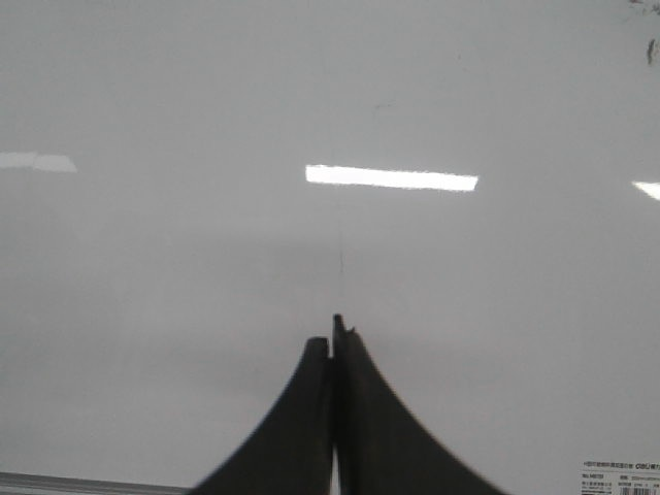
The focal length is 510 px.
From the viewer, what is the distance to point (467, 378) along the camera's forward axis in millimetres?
309

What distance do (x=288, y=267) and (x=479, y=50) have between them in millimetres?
173

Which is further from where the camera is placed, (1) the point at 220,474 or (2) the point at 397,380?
(2) the point at 397,380

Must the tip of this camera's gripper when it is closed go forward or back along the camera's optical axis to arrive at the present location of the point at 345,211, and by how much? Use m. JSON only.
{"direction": "forward", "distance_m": 0.192}

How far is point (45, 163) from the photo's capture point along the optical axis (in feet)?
1.042

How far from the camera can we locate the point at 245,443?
0.074 m

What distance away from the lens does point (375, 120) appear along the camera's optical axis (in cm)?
30.7

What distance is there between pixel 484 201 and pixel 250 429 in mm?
201

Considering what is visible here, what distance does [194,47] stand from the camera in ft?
1.020

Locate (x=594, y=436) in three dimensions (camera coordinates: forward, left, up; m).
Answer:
(0.309, -0.161, -0.121)

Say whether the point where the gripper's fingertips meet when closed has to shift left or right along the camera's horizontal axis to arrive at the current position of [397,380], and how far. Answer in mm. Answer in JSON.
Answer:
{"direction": "right", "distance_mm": 40}

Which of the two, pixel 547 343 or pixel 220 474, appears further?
pixel 547 343

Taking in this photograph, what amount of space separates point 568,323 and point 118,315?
0.902ft

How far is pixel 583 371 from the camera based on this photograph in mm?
306

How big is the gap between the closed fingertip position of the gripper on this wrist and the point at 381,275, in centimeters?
19.5

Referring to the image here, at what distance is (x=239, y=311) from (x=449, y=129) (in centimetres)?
16.9

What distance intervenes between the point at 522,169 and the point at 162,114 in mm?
220

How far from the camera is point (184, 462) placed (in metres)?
0.322

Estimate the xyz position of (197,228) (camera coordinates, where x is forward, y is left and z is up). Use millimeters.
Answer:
(314, 80, 4)

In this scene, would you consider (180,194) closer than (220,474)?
No

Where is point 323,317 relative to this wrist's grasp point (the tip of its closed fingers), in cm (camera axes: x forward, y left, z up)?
(19.5, 0.5, -1.8)

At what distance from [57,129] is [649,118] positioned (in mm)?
357

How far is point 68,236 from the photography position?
319 mm

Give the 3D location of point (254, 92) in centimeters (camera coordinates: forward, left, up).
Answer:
(31.0, 4.4, 8.7)

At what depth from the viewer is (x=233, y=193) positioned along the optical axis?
312 mm
